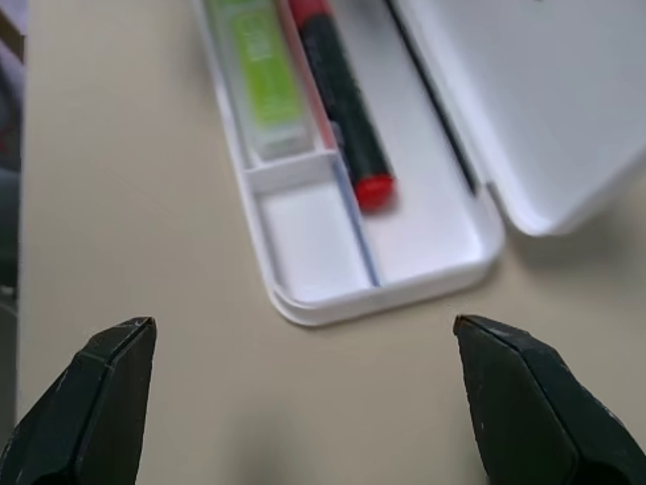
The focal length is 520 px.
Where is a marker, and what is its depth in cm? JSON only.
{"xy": [369, 170], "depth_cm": 19.6}
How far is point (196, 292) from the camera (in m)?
0.202
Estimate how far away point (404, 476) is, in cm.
16.9
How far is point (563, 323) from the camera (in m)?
0.182
